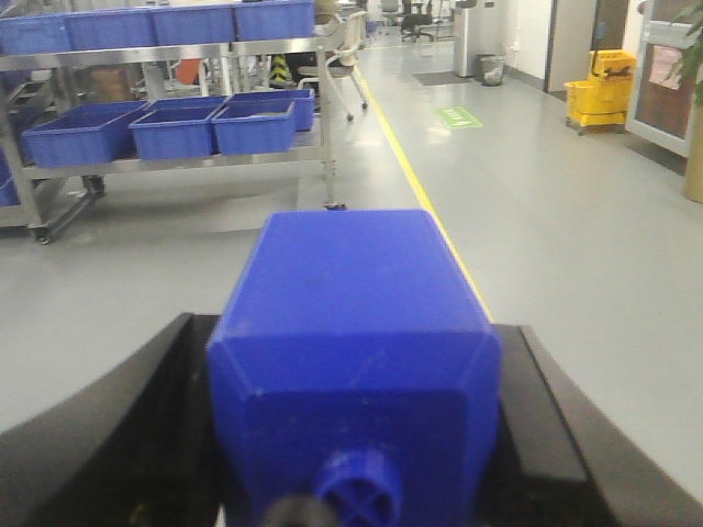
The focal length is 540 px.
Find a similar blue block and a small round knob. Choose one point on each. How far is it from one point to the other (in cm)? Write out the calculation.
Similar blue block: at (352, 276), depth ≈ 9.5 cm
Small round knob: at (357, 488), depth ≈ 7.5 cm
Difference across the image ≈ 2.8 cm
Depth difference = 9.5 − 7.5 = 2.0 cm
Total distance = √(difference across the image² + depth difference²) = √(2.8² + 2.0²) = 3.4 cm
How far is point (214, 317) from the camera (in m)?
0.109
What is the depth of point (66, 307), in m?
2.133
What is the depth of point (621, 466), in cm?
7.0
